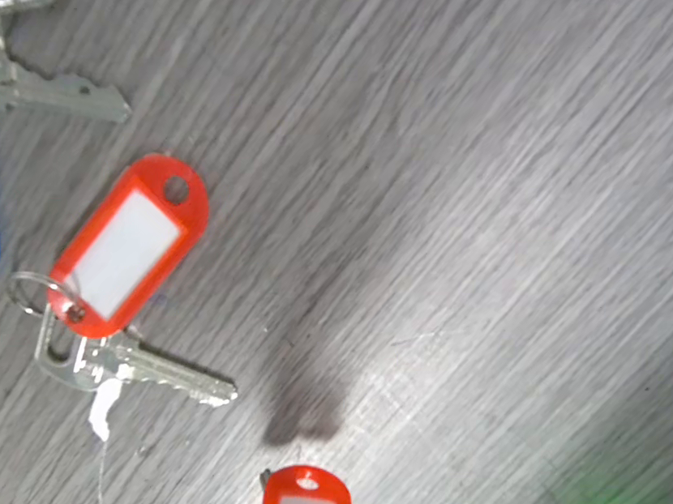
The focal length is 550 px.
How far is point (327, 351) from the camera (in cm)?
14.4
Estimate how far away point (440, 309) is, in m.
0.140
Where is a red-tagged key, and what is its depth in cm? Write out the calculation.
Position in the image: (138, 237)
Edge pixels: (66, 324), (191, 168)
Apparent size = sqrt((191 - 66)**2 + (324 - 168)**2) = 200 px
Actual size ~ 4.9 cm
Depth = focal length * actual size / apparent size = 550 * 4.9 / 200 = 13.5 cm
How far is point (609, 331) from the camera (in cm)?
14.1
